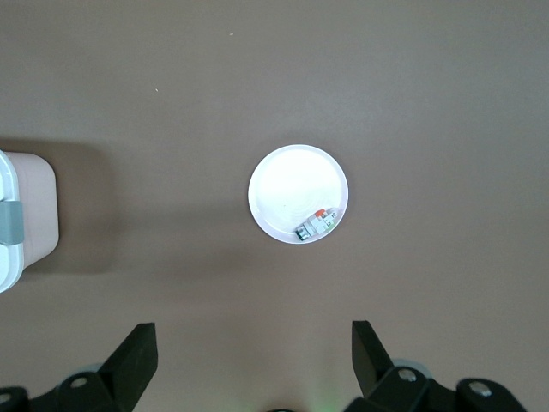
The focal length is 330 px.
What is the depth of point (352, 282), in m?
0.657
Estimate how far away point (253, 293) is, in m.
0.662
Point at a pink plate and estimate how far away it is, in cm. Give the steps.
Location: (286, 193)
Edge pixels: (298, 144), (298, 244)
Size in the image = 244 − 144 = 100 px
Real size ≈ 18.5 cm
Distance = focal length × real size ÷ size in the image = 330 × 18.5 ÷ 100 = 61.0 cm
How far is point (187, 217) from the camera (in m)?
0.639
